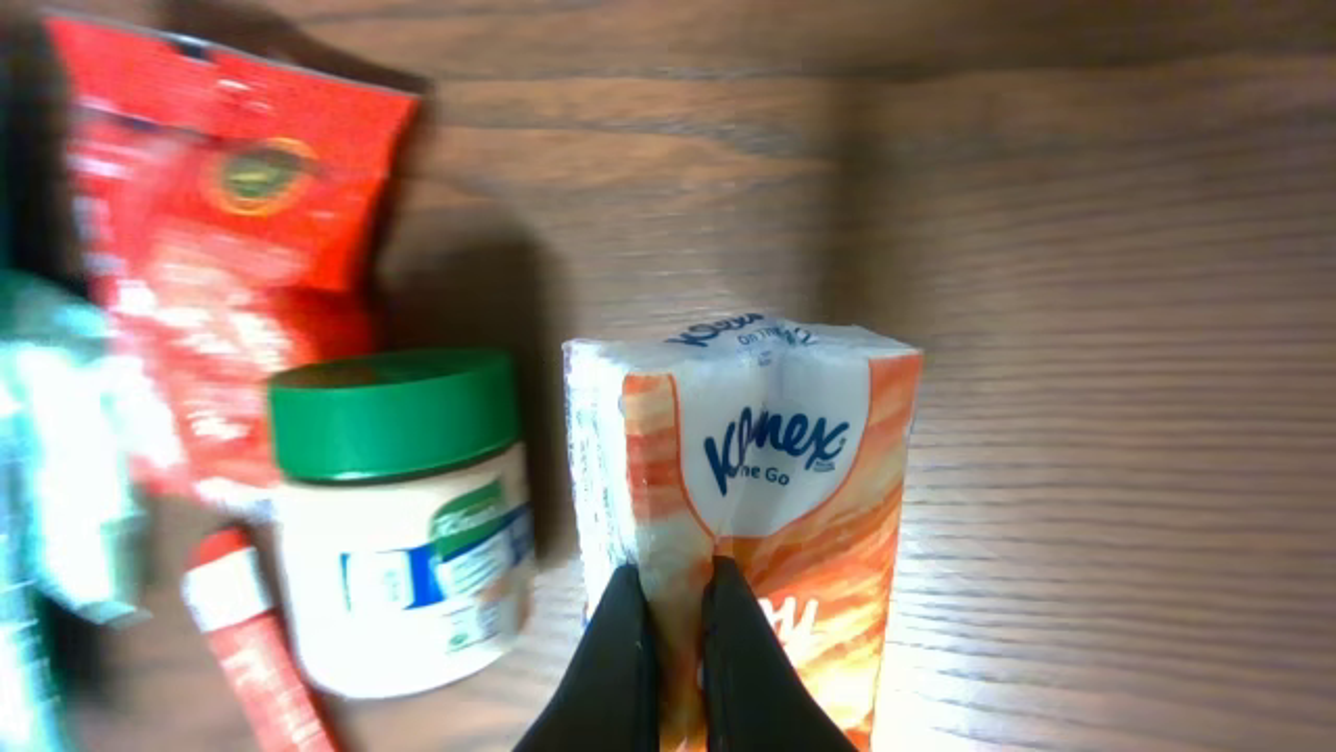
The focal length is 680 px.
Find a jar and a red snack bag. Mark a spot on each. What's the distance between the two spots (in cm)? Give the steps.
Jar: at (401, 500), depth ≈ 16.4 cm
Red snack bag: at (230, 145), depth ≈ 19.6 cm
Gap in the image plane ≈ 11.6 cm
Depth gap = 19.6 − 16.4 = 3.2 cm
Straight-line distance = √(gap in the image plane² + depth gap²) = √(11.6² + 3.2²) = 12.0 cm
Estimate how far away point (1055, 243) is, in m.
0.17
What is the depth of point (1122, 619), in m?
0.18
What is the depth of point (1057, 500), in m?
0.18
